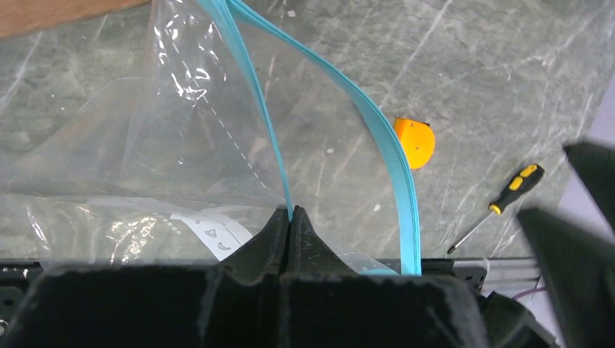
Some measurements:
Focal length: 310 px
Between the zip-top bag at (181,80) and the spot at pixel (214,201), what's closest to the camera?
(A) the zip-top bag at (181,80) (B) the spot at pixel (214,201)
A
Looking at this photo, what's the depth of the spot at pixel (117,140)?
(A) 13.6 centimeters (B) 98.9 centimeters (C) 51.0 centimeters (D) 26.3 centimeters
D
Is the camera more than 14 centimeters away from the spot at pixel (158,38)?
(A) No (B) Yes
B
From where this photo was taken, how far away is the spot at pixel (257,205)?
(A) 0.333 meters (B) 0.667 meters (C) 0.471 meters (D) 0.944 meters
A
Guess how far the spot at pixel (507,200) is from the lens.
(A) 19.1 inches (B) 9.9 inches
A
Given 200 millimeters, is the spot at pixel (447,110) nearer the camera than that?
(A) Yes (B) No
B
